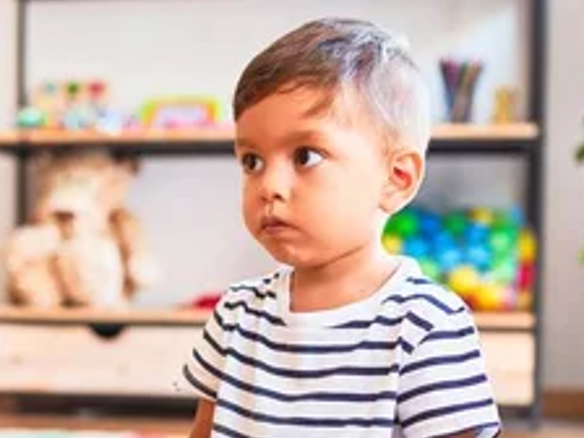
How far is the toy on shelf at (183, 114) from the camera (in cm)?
348.4
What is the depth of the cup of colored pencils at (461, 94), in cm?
323.4
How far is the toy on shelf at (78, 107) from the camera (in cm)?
348.1
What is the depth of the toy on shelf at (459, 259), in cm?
322.5
